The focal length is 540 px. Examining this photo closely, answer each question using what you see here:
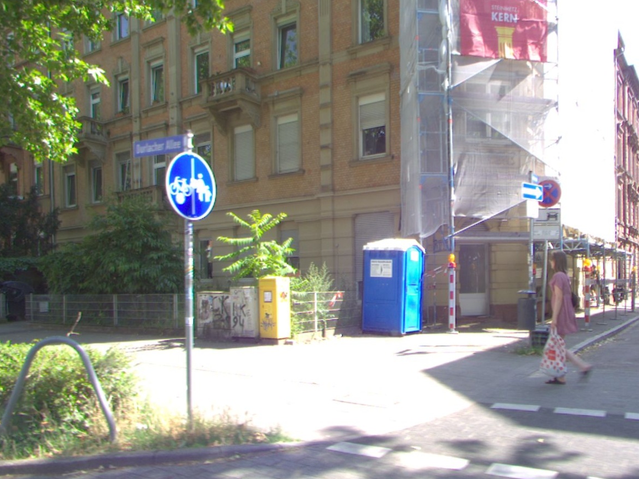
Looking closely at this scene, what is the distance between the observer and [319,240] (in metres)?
18.8

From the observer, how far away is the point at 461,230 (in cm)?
1644

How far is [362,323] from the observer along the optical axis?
1322 cm

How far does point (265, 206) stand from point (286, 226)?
1.15 m

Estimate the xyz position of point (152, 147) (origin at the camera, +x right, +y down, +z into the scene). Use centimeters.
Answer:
(-161, -85, 554)

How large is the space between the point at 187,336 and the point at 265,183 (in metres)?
8.47

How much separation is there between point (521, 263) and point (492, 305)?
1585mm

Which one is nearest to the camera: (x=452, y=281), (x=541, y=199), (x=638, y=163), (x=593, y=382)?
(x=593, y=382)

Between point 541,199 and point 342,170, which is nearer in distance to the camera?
point 541,199

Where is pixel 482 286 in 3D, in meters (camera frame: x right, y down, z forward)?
(5.19, 1.43, 16.62)

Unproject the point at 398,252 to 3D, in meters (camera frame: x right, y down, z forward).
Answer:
(1.88, 0.30, 12.66)

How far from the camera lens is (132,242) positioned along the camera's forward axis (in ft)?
49.7

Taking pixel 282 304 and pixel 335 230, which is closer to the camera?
pixel 282 304

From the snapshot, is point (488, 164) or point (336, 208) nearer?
point (488, 164)

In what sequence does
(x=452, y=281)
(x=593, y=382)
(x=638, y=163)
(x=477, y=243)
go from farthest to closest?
(x=638, y=163)
(x=477, y=243)
(x=452, y=281)
(x=593, y=382)

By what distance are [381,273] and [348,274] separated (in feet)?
16.2

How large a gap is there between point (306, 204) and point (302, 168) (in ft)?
4.01

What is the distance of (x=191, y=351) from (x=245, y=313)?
4.33ft

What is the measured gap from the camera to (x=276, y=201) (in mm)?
19860

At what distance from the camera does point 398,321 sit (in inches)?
494

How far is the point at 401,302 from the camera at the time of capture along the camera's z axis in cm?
1256

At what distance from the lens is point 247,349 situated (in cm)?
1056

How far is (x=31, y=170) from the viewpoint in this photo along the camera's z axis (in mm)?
30923
